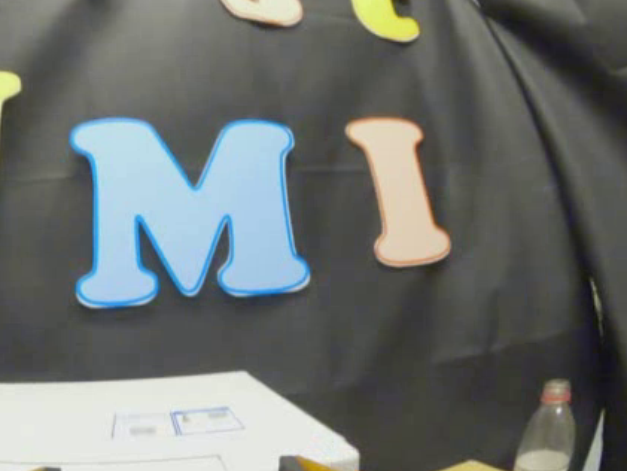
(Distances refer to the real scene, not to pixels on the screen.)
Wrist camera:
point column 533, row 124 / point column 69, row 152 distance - 39 inches
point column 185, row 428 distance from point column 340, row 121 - 28 inches
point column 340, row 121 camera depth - 35 inches
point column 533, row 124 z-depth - 41 inches
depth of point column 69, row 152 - 25 inches
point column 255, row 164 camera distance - 30 inches
